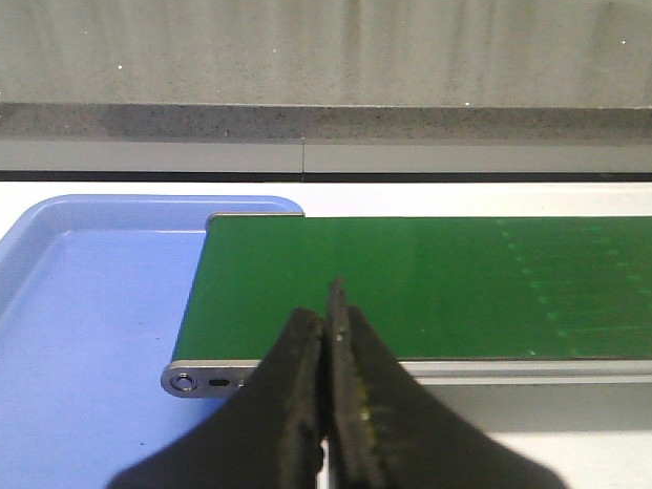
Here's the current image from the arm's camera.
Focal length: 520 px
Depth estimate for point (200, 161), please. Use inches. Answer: Roughly 22.9 inches.
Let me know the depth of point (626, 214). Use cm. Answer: I'd estimate 56.4 centimeters.
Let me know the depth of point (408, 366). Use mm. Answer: Point (408, 366) sits about 308 millimeters away.
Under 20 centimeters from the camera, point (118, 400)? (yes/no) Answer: No
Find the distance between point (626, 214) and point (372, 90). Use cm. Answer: Roughly 30.5 centimeters.
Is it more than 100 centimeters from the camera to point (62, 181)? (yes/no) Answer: No
